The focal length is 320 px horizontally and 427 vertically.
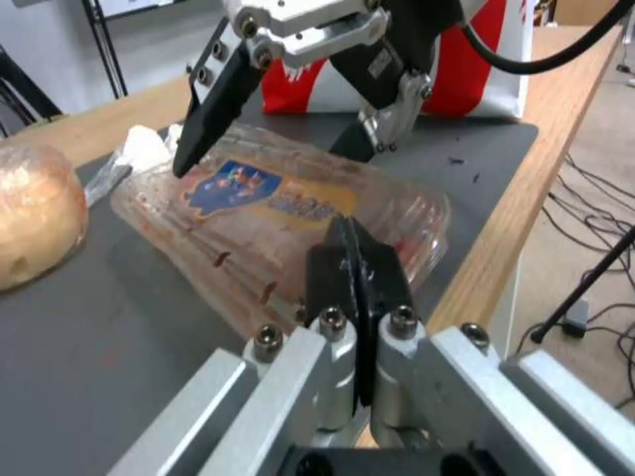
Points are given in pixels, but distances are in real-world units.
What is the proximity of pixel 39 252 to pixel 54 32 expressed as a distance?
2706 mm

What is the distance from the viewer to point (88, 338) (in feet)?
0.59

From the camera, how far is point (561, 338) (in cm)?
109.2

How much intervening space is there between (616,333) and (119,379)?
1447 millimetres

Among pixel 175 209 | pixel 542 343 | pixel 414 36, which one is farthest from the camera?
pixel 542 343

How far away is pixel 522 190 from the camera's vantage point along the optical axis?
22.1cm

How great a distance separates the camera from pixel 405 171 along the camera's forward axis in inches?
10.23

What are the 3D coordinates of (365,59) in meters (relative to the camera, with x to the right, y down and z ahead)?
(0.024, -0.065, 0.155)

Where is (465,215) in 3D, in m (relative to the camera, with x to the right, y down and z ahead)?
(0.098, -0.011, 0.209)

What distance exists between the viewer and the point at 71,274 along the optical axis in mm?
223

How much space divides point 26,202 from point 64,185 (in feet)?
0.09

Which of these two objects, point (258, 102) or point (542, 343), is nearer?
point (258, 102)

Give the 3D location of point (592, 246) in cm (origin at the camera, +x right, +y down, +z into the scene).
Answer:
(116.8, 3.0, 134.4)

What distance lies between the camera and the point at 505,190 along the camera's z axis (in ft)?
0.73

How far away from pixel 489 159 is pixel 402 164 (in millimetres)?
67

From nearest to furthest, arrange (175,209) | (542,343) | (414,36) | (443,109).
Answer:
(414,36) < (175,209) < (443,109) < (542,343)

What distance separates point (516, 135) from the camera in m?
0.27

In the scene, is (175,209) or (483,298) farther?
(175,209)

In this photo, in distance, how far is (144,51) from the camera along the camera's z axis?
266.6 cm

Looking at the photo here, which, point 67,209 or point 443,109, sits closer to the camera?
point 67,209

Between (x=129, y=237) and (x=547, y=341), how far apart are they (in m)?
1.29

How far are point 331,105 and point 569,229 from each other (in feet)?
5.16

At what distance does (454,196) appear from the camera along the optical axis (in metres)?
0.23
